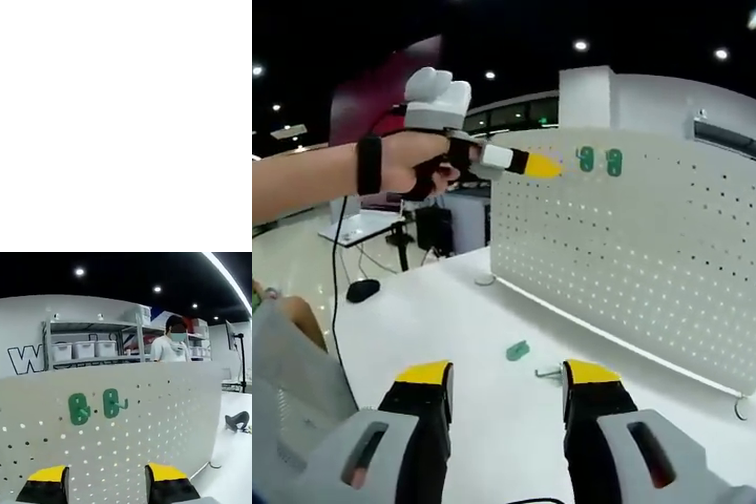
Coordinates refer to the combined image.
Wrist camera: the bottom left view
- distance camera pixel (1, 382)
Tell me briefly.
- Roughly 14.5 centimeters from the viewpoint.
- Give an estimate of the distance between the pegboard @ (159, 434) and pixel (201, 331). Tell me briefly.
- Straight line: 492.3 centimeters.
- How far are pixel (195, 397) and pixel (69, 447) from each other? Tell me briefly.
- roughly 31.0 centimeters
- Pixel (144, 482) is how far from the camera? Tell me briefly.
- Somewhere near 28.7 centimeters.
